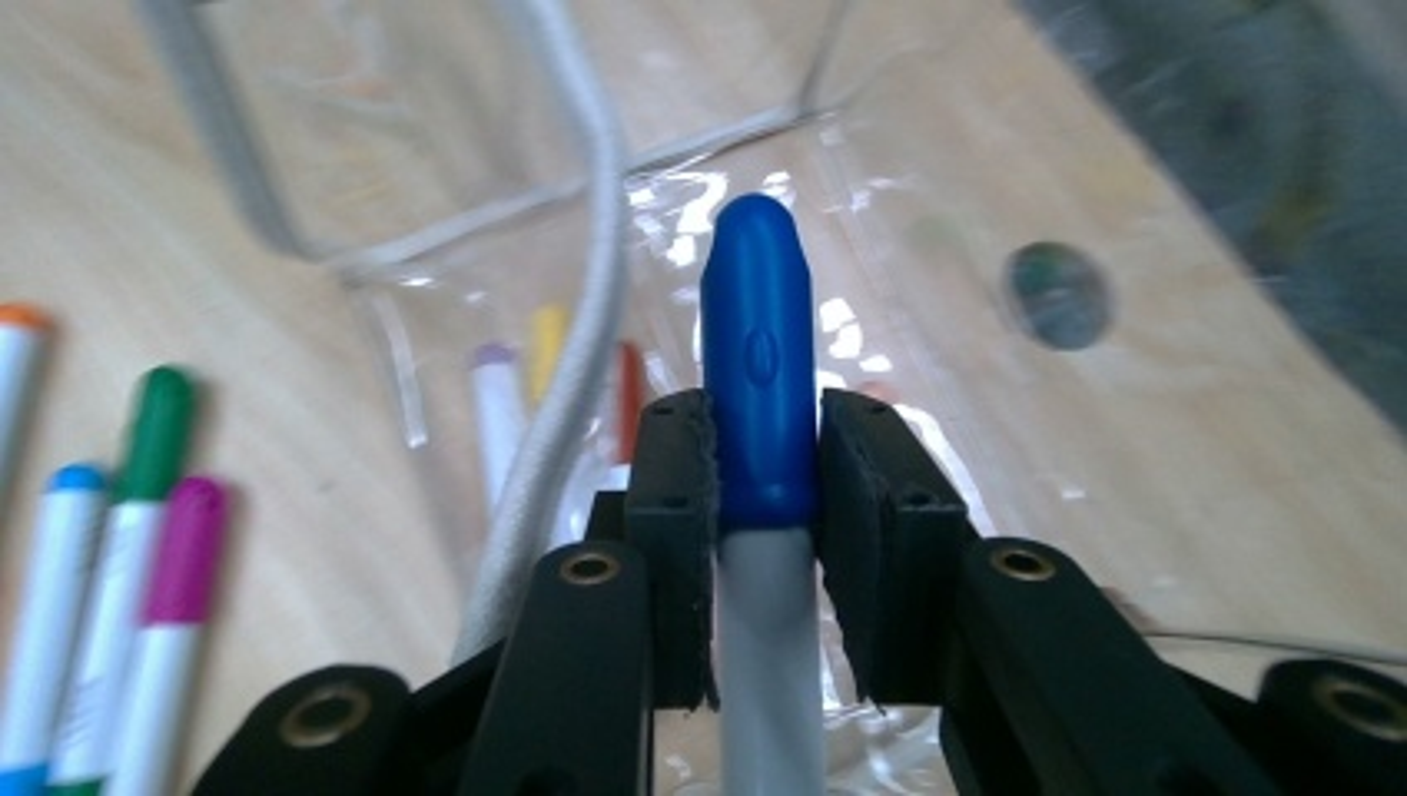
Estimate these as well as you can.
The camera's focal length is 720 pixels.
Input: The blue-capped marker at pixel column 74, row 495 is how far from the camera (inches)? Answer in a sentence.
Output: The blue-capped marker at pixel column 74, row 495 appears at a camera distance of 9 in.
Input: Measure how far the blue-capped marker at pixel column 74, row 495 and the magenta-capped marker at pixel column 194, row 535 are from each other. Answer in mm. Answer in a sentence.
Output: The distance from the blue-capped marker at pixel column 74, row 495 to the magenta-capped marker at pixel column 194, row 535 is 38 mm.
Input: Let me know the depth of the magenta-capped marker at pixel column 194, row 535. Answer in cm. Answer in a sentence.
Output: From where the picture was taken, the magenta-capped marker at pixel column 194, row 535 is about 23 cm away.
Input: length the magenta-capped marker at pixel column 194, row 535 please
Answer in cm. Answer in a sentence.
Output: Physically, the magenta-capped marker at pixel column 194, row 535 is about 4 cm in length.
